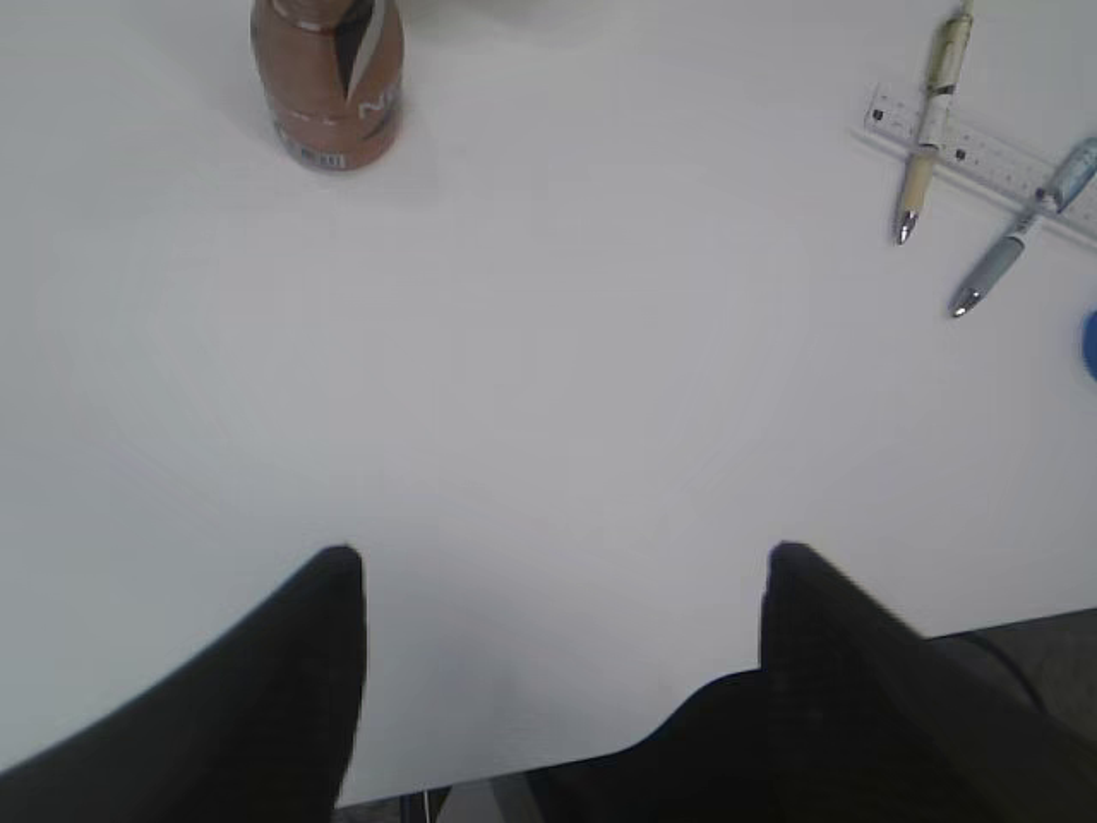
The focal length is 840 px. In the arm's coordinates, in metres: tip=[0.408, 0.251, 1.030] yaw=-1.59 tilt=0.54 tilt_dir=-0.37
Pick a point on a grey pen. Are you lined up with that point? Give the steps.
Grey pen: at (991, 266)
Spot straight below the gripper: (438, 529)
Gap right in the image: about 0.292 m
Gap up in the image: about 0.139 m
Image right, in the arm's axes = (cos(yaw), sin(yaw)) = (cos(-1.59), sin(-1.59)) = (-0.019, -1.000)
Image up, in the arm's axes = (-sin(yaw), cos(yaw)) = (1.000, -0.019)
Move = gap right * image right + gap up * image up = 0.292 * (-0.019, -1.000) + 0.139 * (1.000, -0.019) = (0.133, -0.295) m
New position = tip + move = (0.408, 0.251) + (0.133, -0.295) = (0.541, -0.044) m
Distance to move = sqrt(0.133^2 + (-0.295)^2) = 0.324 m
Lined up (within 0.02 m)? 0.324 >= 0.02, so no
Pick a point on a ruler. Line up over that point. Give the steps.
Ruler: at (981, 162)
Spot straight below the gripper: (438, 529)
Gap right in the image: about 0.294 m
Gap up in the image: about 0.199 m
Image right, in the arm's axes = (cos(yaw), sin(yaw)) = (cos(-1.59), sin(-1.59)) = (-0.019, -1.000)
Image up, in the arm's axes = (-sin(yaw), cos(yaw)) = (1.000, -0.019)
Move = gap right * image right + gap up * image up = 0.294 * (-0.019, -1.000) + 0.199 * (1.000, -0.019) = (0.193, -0.298) m
New position = tip + move = (0.408, 0.251) + (0.193, -0.298) = (0.601, -0.047) m
Distance to move = sqrt(0.193^2 + (-0.298)^2) = 0.355 m
Lined up to begin with (within 0.02 m)? 0.355 >= 0.02, so no
